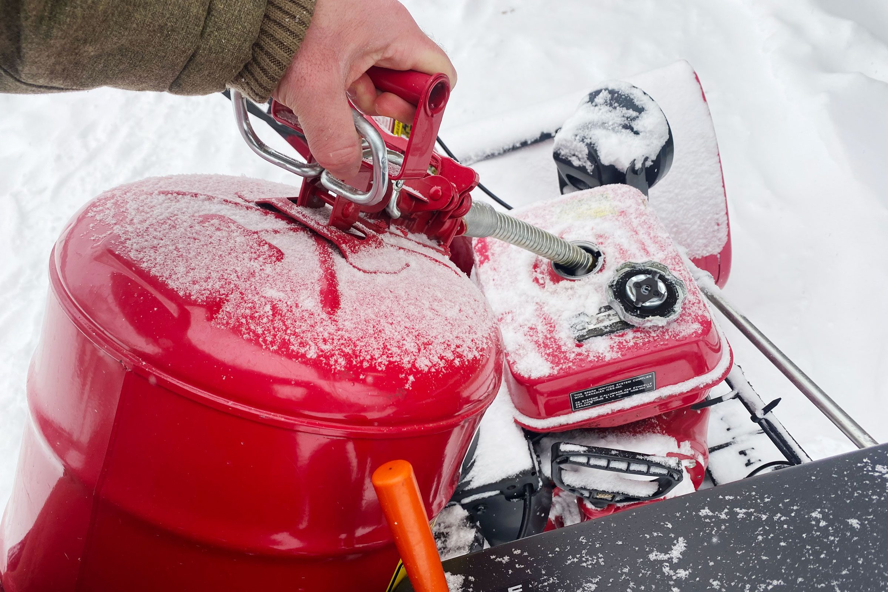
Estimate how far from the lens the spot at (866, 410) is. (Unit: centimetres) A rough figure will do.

77 centimetres

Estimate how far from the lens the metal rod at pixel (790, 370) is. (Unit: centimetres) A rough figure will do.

59 centimetres

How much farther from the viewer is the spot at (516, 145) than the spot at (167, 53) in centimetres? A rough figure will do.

48 centimetres

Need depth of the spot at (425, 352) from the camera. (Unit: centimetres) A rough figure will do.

36 centimetres

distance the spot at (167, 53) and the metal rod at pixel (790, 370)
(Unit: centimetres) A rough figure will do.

47 centimetres

